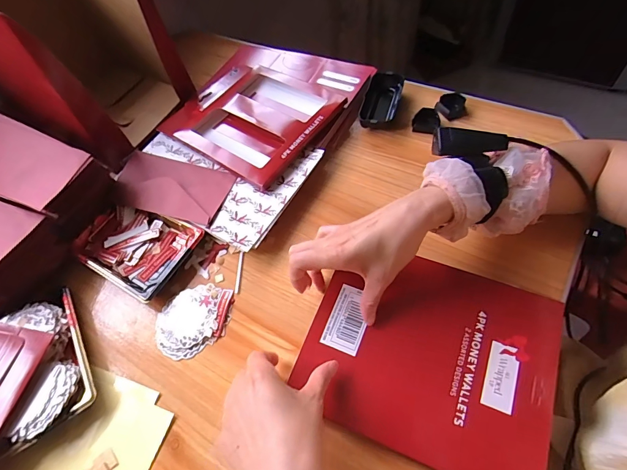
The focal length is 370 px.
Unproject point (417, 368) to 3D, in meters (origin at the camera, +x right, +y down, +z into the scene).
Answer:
(0.103, 0.132, 0.365)

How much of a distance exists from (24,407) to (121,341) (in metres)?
0.10

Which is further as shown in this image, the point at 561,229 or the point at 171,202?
the point at 171,202

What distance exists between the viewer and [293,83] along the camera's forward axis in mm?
600

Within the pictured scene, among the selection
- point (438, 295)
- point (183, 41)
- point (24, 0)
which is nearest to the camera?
point (438, 295)

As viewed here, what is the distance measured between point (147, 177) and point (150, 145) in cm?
7.5

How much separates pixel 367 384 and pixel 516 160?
0.879ft

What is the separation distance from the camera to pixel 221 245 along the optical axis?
483 millimetres

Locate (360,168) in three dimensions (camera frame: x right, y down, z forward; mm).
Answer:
(67, -95, 526)

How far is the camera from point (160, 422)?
1.252 feet

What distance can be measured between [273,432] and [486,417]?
20.0 centimetres

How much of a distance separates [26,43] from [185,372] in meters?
0.41

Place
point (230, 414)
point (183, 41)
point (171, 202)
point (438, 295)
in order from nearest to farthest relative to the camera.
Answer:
point (230, 414) → point (438, 295) → point (171, 202) → point (183, 41)

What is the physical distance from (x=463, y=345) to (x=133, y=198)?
1.514ft

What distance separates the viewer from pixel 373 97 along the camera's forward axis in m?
0.58

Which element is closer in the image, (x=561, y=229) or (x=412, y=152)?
(x=561, y=229)

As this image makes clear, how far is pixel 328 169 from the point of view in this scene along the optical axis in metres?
0.53

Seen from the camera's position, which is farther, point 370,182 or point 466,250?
point 370,182

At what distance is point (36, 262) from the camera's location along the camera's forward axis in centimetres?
45.8

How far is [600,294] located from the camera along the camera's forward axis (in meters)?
0.66

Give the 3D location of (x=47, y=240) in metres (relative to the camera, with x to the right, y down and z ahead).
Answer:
(-0.336, 0.007, 0.466)

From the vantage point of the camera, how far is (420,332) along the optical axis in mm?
380

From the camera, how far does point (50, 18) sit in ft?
1.99
